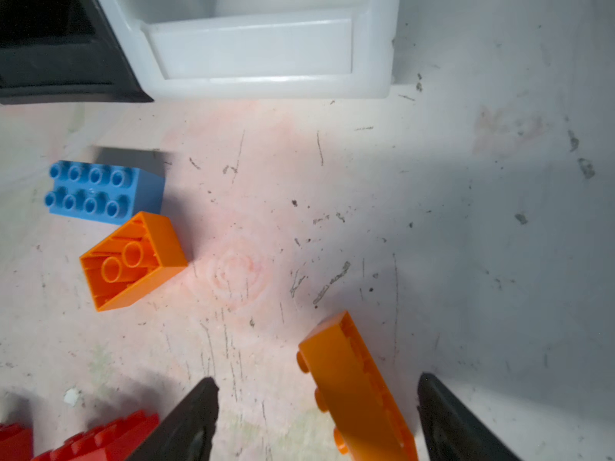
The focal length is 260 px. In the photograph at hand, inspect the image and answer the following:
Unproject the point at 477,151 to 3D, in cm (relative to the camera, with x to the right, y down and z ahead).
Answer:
(8.4, -3.6, 12.8)

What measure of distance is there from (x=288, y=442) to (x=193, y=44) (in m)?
0.19

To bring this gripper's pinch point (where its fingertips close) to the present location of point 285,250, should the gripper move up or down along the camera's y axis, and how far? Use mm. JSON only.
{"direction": "up", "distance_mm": 43}

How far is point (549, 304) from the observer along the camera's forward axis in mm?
113

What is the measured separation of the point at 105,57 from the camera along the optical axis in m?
0.14

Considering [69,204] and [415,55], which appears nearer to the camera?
[415,55]

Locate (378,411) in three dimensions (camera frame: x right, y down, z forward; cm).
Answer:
(2.7, 6.4, 9.6)

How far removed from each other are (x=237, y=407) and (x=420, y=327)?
0.11 m

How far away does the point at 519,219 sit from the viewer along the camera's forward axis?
0.392 feet

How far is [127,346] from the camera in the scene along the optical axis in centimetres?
16.6

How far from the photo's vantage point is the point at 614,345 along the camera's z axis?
4.15 inches

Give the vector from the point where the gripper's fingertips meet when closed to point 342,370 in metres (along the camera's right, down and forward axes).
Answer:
(0.012, -0.002, 0.007)

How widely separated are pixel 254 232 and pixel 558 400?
16.0cm

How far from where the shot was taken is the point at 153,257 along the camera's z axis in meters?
0.15

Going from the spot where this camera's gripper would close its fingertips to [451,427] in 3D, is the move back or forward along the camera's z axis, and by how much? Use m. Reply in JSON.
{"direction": "back", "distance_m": 0.025}

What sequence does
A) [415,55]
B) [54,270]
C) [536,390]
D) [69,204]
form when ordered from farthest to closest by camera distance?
[54,270] → [69,204] → [415,55] → [536,390]

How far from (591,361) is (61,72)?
29.7 cm

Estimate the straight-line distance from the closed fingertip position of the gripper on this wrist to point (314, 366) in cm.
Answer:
1.1

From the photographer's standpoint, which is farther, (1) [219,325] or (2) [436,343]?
(1) [219,325]

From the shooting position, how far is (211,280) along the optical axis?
15.6 cm

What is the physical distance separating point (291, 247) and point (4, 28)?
0.720ft

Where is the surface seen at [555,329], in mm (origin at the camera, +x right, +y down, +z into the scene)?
(109, 41, 111)

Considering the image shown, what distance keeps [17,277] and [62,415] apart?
0.10 m

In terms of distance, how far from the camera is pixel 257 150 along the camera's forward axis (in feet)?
0.52

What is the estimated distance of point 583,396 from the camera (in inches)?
4.17

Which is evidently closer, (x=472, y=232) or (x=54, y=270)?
(x=472, y=232)

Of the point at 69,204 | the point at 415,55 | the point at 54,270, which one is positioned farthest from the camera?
the point at 54,270
